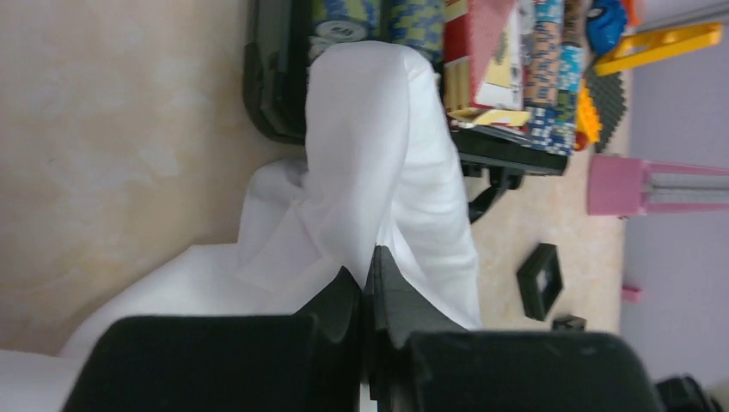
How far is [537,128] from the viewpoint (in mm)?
314

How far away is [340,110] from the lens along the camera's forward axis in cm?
13.5

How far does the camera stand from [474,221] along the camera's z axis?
339 millimetres

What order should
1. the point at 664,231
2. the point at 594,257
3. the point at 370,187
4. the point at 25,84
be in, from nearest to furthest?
the point at 370,187 → the point at 25,84 → the point at 594,257 → the point at 664,231

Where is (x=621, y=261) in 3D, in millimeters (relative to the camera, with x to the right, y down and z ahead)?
(476, 105, 699)

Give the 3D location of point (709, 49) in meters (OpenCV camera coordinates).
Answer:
(0.593, -0.275, 0.644)

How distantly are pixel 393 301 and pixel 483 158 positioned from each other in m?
0.218

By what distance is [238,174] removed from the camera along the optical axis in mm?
216

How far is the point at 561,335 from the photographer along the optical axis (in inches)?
1.30

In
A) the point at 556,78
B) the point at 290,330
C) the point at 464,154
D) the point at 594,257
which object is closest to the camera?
the point at 290,330

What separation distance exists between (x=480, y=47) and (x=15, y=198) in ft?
0.826

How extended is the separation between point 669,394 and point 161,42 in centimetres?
36.9

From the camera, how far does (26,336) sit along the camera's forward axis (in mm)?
160

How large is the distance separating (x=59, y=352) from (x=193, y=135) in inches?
4.69

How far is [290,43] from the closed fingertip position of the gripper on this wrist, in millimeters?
107

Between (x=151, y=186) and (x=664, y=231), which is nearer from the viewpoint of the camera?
(x=151, y=186)

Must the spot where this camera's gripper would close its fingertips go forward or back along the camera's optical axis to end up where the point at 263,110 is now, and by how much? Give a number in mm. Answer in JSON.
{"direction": "forward", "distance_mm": 37}

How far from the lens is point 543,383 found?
0.030 meters

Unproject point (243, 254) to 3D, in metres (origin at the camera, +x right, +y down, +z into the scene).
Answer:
(-0.067, 0.026, 0.196)

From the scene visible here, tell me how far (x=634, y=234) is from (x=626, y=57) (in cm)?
40.3

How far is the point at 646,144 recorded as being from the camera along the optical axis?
72.3cm

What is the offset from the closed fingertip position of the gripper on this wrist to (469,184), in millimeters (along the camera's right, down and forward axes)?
(93, -39, 199)

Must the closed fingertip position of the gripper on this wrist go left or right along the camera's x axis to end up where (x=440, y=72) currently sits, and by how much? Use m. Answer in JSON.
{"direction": "right", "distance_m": 0.045}

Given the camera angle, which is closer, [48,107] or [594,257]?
[48,107]

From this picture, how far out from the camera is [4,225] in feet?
0.503

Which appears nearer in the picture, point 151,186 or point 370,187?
point 370,187

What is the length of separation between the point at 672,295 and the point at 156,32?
907 millimetres
